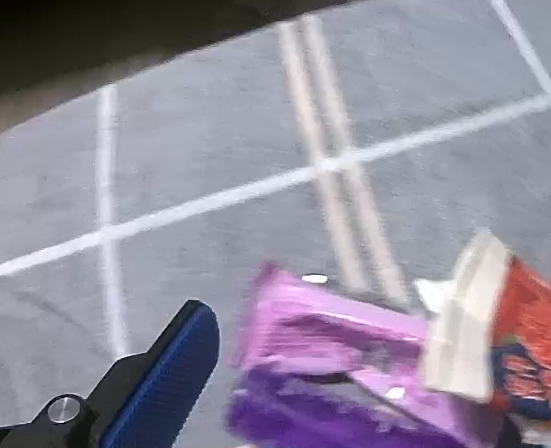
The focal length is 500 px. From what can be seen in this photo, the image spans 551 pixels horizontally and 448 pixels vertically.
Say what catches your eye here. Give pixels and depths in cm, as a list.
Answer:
- purple wipes pack (338, 367): 19.4 cm
- red-and-white food wrapper (532, 350): 14.9 cm

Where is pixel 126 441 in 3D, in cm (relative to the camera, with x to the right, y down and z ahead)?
(-2.7, 3.7, 7.6)

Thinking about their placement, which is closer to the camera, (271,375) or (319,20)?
(271,375)

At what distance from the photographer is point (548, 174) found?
214mm

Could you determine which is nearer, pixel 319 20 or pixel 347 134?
pixel 347 134

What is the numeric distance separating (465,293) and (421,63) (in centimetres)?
14.5

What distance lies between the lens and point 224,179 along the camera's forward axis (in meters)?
0.249

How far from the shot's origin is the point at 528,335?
154 mm

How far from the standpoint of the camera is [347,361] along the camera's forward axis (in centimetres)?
19.4

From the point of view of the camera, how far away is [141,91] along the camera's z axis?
28.3 cm

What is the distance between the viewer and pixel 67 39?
67.6 centimetres

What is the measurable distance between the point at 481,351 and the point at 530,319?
0.099 feet

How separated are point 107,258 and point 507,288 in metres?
0.188

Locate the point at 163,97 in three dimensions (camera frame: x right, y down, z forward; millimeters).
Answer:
(-67, -70, 277)

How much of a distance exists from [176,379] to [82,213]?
186 mm

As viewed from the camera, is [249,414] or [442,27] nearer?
[249,414]

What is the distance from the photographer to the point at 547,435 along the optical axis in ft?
0.453

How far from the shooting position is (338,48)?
268mm
